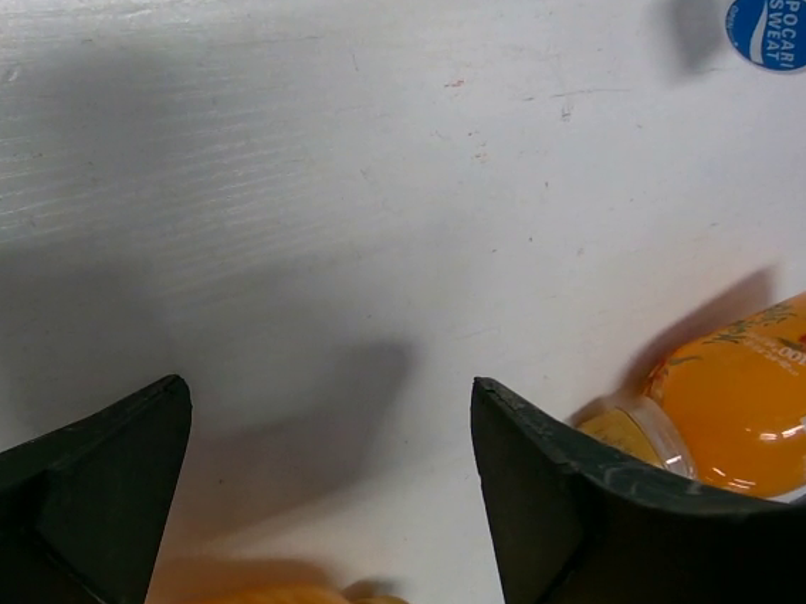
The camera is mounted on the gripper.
(1) The stubby orange bottle @ (721, 416): how far in front of the fingers, along the direction the hand points?
Solution: 1.8 centimeters
(2) How should I move, left or right, to get my gripper in line with the stubby orange bottle @ (721, 416)?
Solution: Right
